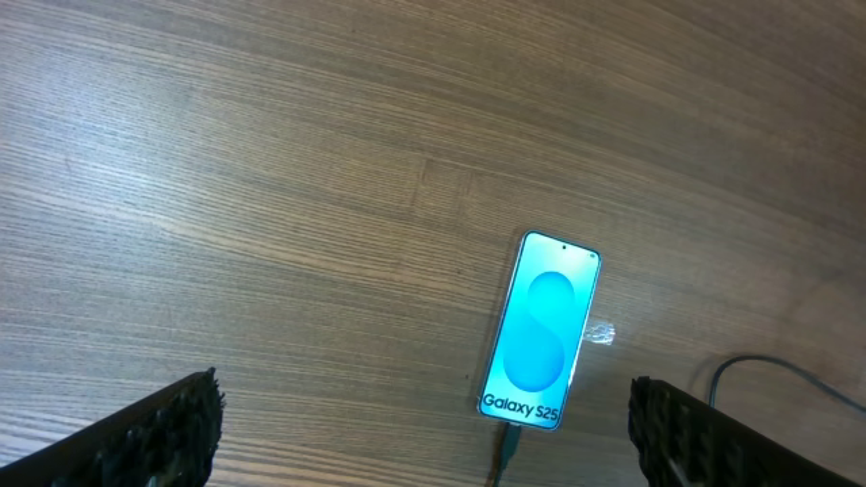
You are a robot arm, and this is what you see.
Q1. I need the approach-axis distance from the fingertips to the phone seen at (558, 265). Use a full sentence.
A1. The phone seen at (558, 265) lies ahead of the gripper tips, along the gripper axis, by 23.3 cm.

Q2. Which way should the end effector shift to line up with the phone seen at (558, 265), left or right? Use a full sentence.
A2. The phone seen at (558, 265) lies to the gripper's right.

